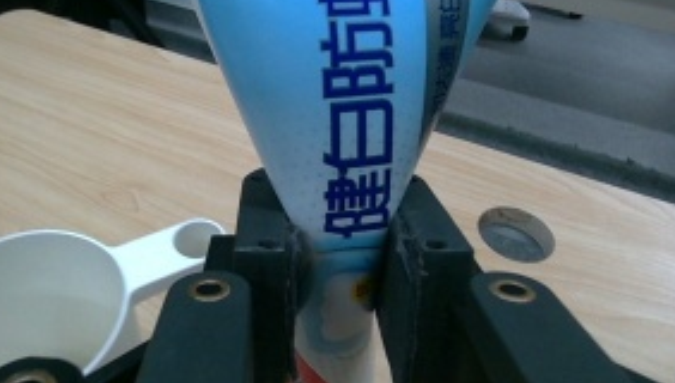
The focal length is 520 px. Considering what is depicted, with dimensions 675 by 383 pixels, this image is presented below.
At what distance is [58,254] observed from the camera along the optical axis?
20.1cm

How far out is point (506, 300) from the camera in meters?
0.072

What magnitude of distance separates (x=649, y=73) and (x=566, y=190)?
5.349 ft

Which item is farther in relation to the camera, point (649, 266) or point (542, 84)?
point (542, 84)

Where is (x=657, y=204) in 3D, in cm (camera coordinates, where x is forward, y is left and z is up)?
(39.5, -22.6, -0.9)

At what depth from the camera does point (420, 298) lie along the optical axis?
78mm

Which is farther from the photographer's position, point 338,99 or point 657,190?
point 657,190

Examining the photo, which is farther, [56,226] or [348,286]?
[56,226]

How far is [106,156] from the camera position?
1.224 ft

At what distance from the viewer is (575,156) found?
1391mm

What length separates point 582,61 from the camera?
1768mm

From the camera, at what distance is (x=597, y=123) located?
1.512 meters

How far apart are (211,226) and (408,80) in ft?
0.492

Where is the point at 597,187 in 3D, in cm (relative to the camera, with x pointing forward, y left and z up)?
(40.1, -18.9, 0.3)

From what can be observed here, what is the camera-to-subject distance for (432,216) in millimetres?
86

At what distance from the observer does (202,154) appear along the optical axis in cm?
38.5

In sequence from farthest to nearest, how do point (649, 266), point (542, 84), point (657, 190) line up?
point (542, 84) → point (657, 190) → point (649, 266)

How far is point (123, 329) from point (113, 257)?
30 millimetres

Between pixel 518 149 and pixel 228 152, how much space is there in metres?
1.144

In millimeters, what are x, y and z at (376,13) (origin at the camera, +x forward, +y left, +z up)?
(70, -5, 24)

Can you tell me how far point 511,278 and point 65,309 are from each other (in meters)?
0.201

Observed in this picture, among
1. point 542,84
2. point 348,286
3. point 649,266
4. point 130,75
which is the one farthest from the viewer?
point 542,84

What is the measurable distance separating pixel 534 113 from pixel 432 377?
1.553 m
